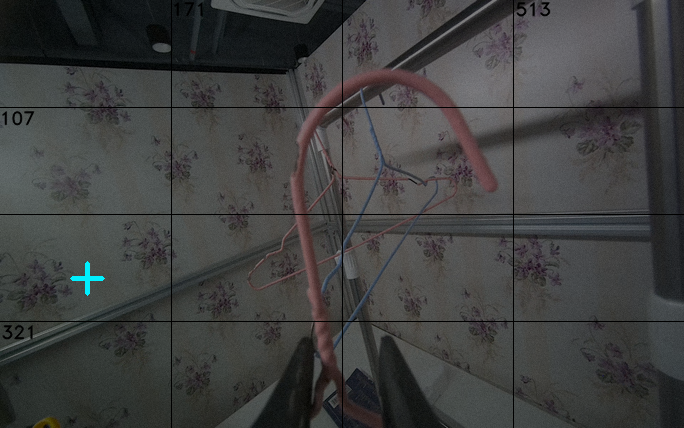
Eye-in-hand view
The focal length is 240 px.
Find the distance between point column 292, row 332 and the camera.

about 89.3 centimeters

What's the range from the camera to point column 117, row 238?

about 61.4 centimeters

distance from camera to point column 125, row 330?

about 61.7 centimeters

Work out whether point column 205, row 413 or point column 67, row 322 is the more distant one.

point column 205, row 413

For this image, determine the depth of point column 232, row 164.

about 78.2 centimeters

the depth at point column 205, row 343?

about 72.3 centimeters

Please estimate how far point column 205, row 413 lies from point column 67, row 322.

about 42.7 centimeters

